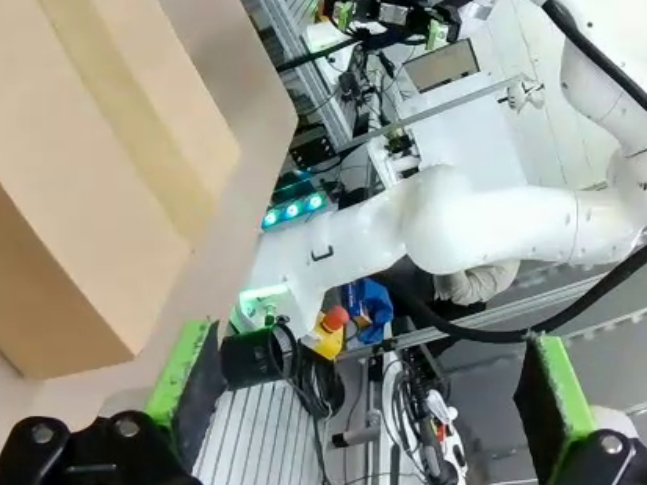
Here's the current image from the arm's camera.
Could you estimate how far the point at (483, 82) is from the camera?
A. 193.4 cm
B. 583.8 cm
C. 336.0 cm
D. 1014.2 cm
A
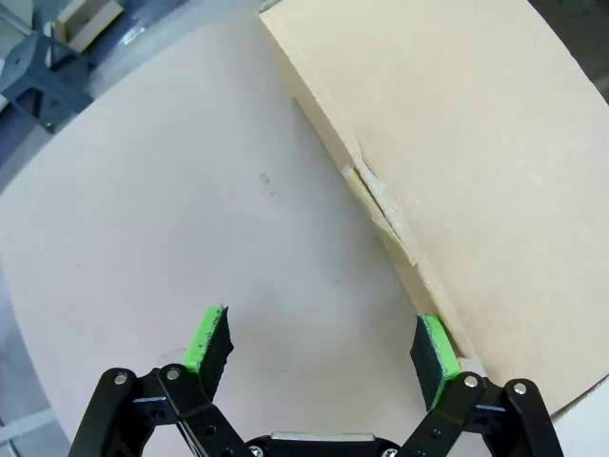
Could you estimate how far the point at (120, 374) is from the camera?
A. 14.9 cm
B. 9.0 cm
B
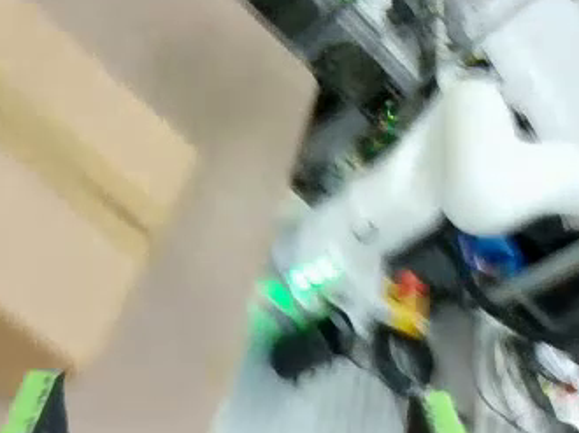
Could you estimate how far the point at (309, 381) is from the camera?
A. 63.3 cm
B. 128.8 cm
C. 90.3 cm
C
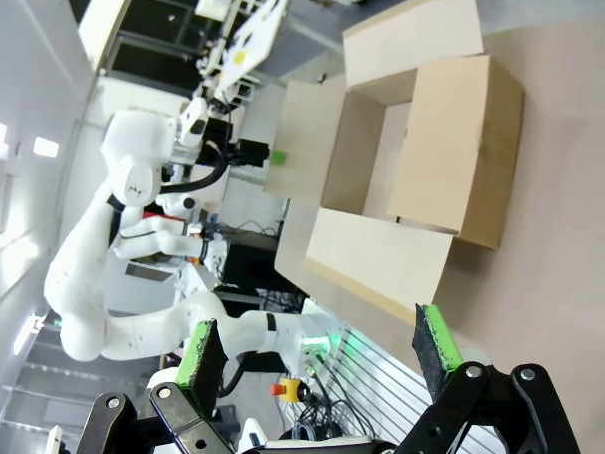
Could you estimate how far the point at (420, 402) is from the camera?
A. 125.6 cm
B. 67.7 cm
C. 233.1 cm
B
